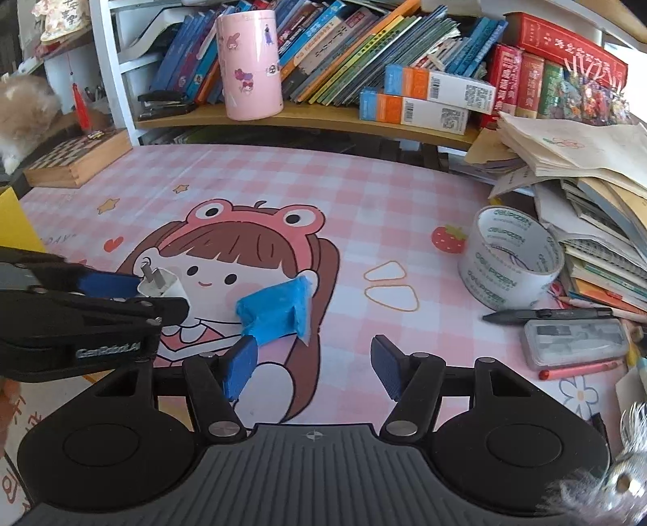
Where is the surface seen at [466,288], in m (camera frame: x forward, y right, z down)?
(0.211, 0.119, 0.015)

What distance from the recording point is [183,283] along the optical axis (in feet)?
0.738

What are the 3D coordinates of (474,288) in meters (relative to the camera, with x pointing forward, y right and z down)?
(0.203, 0.121, 0.015)

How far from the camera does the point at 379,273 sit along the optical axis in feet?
0.740

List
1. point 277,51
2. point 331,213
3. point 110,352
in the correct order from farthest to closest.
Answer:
point 277,51, point 331,213, point 110,352

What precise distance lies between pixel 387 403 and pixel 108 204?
39.0cm

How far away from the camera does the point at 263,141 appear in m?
0.436

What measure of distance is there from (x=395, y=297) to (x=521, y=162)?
20.6 cm

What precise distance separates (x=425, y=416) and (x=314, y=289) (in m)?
0.161

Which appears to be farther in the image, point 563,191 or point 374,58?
point 374,58

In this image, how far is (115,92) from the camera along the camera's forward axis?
40.2 cm

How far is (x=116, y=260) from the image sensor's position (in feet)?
0.810

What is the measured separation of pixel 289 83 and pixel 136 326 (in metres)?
0.446

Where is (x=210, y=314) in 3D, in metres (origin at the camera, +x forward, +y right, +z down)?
(0.203, -0.071, 0.033)

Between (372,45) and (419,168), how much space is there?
7.65 inches

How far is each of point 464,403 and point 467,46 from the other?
423 millimetres

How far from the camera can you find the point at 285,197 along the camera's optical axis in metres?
0.303

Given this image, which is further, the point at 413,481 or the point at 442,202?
the point at 442,202

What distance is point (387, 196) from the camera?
300 mm

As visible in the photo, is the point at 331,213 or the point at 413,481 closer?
the point at 413,481

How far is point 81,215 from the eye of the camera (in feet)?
1.031

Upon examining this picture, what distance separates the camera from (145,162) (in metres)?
0.406

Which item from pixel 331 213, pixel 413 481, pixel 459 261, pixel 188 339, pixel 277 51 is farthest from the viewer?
pixel 277 51
